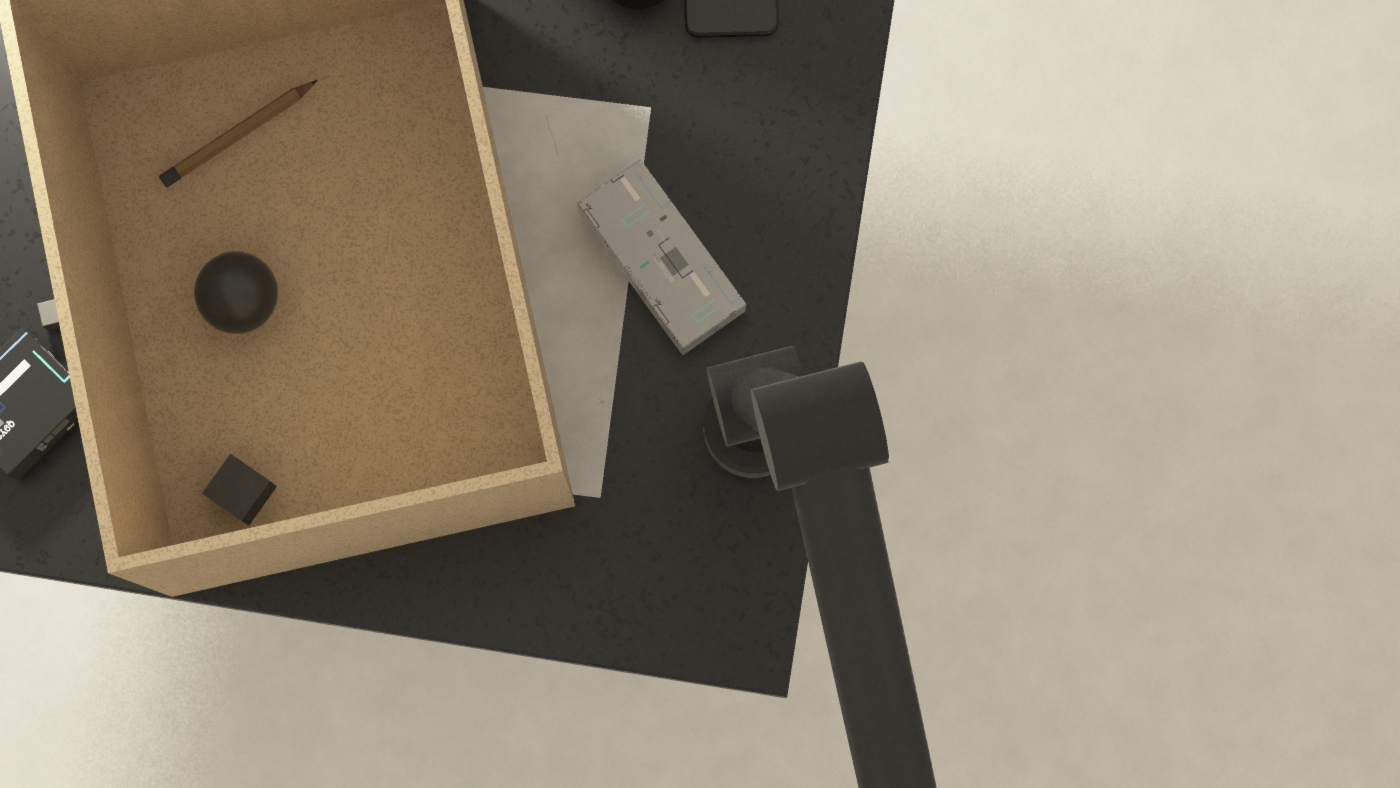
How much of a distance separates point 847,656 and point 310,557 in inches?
23.18

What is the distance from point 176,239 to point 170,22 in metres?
0.167

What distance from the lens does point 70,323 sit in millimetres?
1749

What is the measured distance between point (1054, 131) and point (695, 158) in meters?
0.883

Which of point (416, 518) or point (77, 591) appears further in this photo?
point (77, 591)

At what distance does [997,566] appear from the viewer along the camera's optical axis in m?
2.723

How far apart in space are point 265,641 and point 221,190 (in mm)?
830

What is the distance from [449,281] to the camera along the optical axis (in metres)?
1.976

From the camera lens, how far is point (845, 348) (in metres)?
2.754

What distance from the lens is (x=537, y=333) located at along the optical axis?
6.473ft

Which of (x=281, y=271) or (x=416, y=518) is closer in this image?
(x=416, y=518)

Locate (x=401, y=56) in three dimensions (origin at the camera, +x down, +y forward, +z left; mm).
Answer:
(-252, 2000, 223)

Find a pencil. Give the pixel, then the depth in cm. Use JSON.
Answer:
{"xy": [234, 134], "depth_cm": 198.0}

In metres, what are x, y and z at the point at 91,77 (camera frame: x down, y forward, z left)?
(-0.236, 1.991, 0.453)

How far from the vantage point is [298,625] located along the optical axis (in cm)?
270.8

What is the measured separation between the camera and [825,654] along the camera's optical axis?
106.62 inches

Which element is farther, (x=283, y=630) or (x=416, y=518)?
(x=283, y=630)

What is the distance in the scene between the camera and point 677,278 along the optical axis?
1.947m
